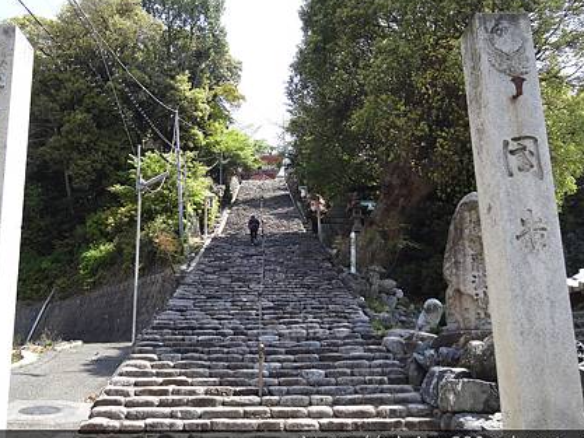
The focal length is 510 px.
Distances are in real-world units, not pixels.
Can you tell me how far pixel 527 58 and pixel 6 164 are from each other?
15.9 ft

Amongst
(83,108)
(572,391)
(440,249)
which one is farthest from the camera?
(83,108)

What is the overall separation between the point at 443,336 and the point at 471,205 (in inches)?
98.5

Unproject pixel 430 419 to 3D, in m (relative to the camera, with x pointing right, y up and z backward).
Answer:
(2.18, -3.15, -8.18)

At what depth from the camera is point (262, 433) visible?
7.89 metres

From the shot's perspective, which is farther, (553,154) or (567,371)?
(553,154)

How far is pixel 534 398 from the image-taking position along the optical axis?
427 cm

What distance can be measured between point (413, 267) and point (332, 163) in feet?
16.1

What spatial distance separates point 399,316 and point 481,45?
10158 millimetres

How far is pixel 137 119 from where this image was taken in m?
26.2

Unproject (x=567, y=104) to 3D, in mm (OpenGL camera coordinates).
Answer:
(7570, 3155, -14459)

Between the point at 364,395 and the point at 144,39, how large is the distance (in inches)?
928

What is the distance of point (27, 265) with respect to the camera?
23.2m

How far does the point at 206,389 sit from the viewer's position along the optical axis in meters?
9.09

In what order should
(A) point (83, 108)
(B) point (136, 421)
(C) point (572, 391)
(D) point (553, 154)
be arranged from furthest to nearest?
1. (A) point (83, 108)
2. (D) point (553, 154)
3. (B) point (136, 421)
4. (C) point (572, 391)

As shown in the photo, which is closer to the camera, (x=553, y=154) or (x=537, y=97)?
(x=537, y=97)

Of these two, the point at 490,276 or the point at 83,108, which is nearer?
the point at 490,276

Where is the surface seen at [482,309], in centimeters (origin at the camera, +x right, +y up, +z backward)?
(341, -164, -938)

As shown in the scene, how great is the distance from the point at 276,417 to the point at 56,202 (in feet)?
69.8

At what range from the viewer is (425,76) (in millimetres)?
14363

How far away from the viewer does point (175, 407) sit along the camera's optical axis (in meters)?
8.54

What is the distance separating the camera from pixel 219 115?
30.1 meters

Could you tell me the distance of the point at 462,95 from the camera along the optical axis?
1457 cm
